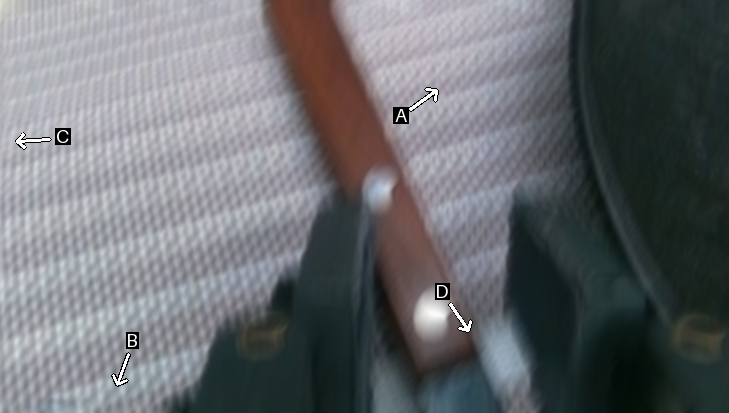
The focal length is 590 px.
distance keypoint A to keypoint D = 67 mm.
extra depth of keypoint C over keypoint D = 45 mm.
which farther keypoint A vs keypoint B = Keypoint A.
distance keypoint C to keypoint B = 63 mm.
